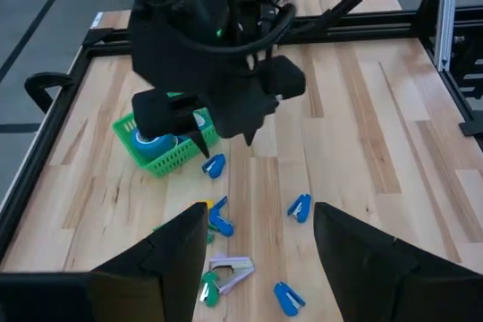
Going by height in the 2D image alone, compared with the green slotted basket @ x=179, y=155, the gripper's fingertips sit lower.
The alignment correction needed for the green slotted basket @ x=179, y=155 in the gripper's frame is 10cm to the left and 9cm down.
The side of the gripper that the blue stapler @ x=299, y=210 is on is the right.
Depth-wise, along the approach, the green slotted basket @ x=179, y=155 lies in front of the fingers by 33cm.
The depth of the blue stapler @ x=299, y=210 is 40cm.
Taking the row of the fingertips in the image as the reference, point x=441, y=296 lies below it.
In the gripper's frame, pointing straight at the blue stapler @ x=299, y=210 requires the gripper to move down.
